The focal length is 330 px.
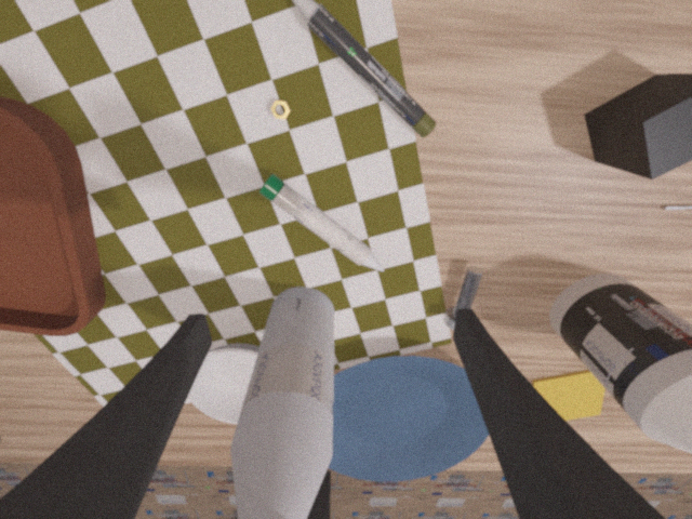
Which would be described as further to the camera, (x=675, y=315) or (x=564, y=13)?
(x=675, y=315)

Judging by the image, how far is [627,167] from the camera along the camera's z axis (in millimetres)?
191

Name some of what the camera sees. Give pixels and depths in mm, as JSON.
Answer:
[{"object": "bowl", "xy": [224, 381], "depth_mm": 300}, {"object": "marker", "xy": [318, 222], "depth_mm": 218}, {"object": "bottle", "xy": [287, 411], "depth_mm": 162}, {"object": "block", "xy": [644, 127], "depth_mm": 165}, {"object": "bolt", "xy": [465, 294], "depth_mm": 247}, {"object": "plate", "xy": [403, 418], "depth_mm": 333}]

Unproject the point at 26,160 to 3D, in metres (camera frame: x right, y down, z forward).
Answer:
(-0.201, -0.062, 0.206)

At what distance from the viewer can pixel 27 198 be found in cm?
21.8

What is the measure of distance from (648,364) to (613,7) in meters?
0.20

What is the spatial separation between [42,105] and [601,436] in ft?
1.86

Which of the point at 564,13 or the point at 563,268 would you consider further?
the point at 563,268

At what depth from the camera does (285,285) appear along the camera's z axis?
259mm

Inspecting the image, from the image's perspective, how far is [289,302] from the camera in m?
0.24

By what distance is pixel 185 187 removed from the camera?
0.721 ft

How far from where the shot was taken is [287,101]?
0.20 m

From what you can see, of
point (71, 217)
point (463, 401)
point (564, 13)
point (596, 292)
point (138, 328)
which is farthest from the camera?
point (463, 401)

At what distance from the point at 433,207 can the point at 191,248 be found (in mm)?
177

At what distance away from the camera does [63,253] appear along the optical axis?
238 mm

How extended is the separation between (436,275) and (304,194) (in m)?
0.12

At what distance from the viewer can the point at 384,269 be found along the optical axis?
0.25 meters

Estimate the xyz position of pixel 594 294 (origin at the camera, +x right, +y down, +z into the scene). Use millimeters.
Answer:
(185, 26, 245)
